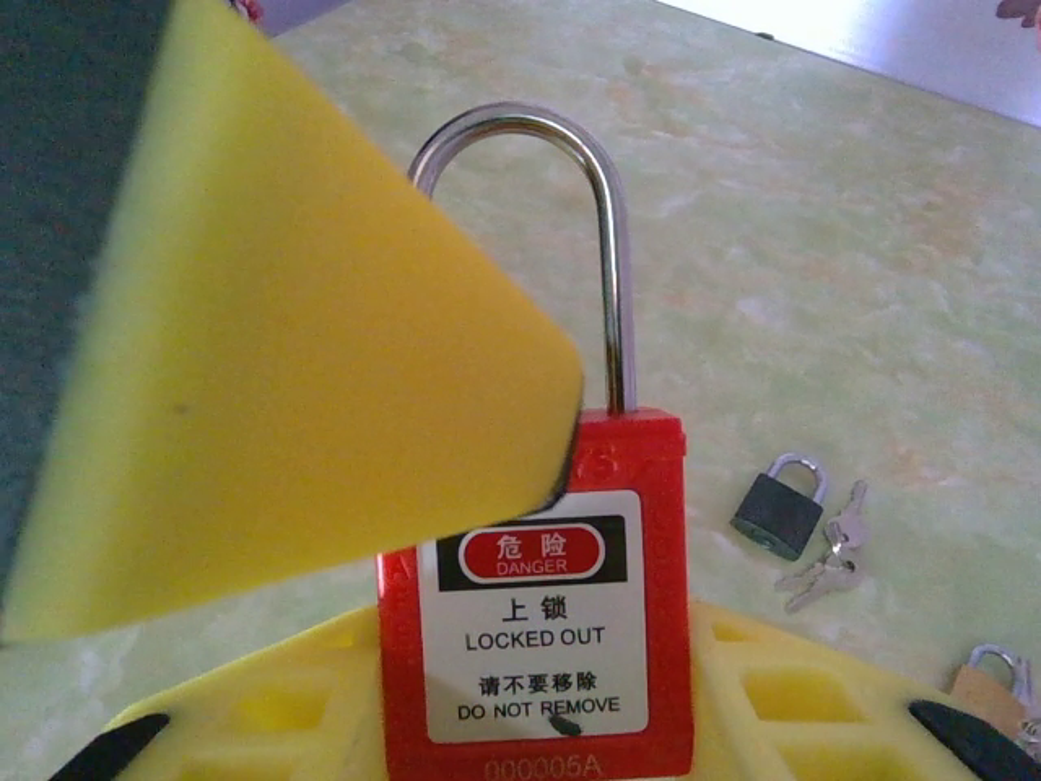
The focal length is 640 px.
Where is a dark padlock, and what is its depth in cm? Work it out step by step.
Position in the image: (778, 510)
Opposite edges: (751, 485), (818, 519)
Size in pixels = sqrt((818 - 751)^2 + (519 - 485)^2) = 75 px
Physical size ≈ 3.2 cm
Depth = focal length * physical size / size in pixels = 640 * 3.2 / 75 = 27.3 cm
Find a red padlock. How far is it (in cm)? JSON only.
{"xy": [535, 651], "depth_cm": 7.5}
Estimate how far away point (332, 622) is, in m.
0.081
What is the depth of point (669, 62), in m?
0.530
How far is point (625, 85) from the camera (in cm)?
51.0
